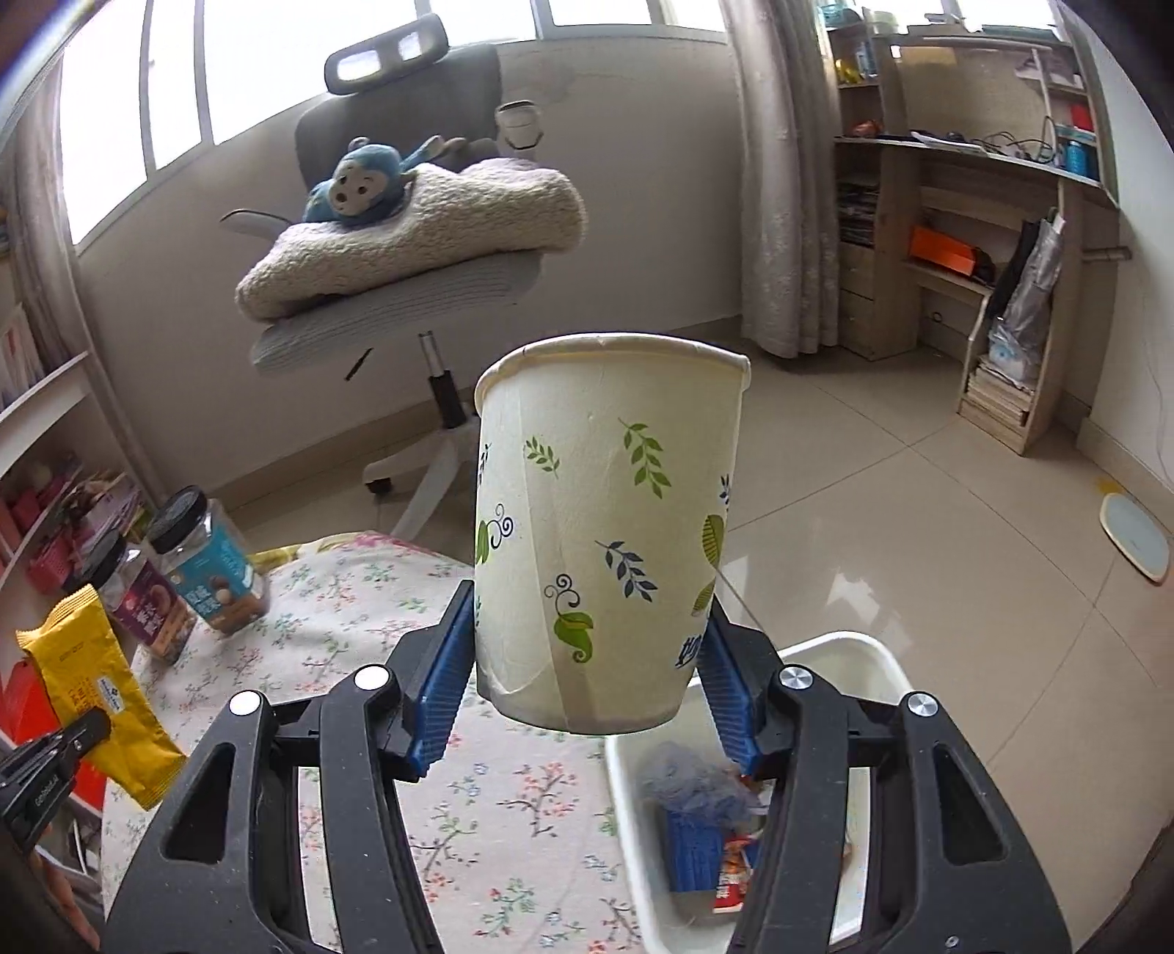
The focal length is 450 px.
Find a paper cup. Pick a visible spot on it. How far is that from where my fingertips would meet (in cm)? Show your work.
Where the fingertips would meet: pixel (591, 604), depth ≈ 12.9 cm
Paper cup: pixel (609, 439), depth ≈ 8.4 cm
Ahead = object depth − fingertip depth = 8.4 − 12.9 = -4.5 cm
Right of the fingertips ≈ 0.3 cm
Down from the fingertips ≈ -4.4 cm
Distance = √(ahead² + right² + down²) = √((-4.5)² + 0.3² + (-4.4)²) = 6.3 cm
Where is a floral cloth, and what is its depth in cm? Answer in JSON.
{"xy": [511, 823], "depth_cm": 23.5}
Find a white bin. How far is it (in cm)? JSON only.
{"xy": [858, 664], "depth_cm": 29.4}
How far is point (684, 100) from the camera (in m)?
0.988
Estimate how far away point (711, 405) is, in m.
0.086
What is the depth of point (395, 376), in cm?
121.1
